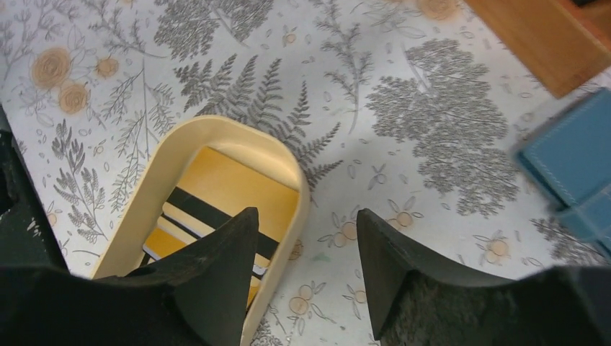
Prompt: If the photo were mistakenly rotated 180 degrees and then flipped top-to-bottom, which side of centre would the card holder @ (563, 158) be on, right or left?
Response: Left

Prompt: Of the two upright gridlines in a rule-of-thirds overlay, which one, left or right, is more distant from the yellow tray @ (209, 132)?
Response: Right

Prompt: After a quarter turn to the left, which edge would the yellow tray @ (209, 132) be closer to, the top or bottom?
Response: Bottom

